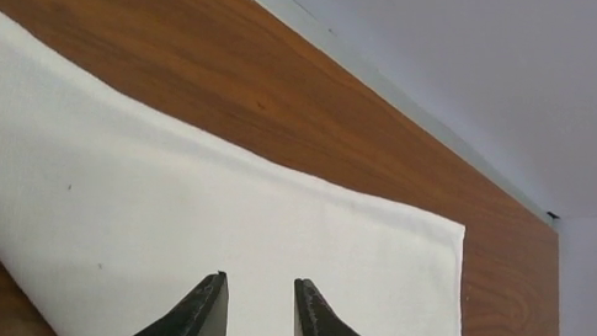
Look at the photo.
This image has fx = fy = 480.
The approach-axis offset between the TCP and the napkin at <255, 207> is 9.8 centimeters.
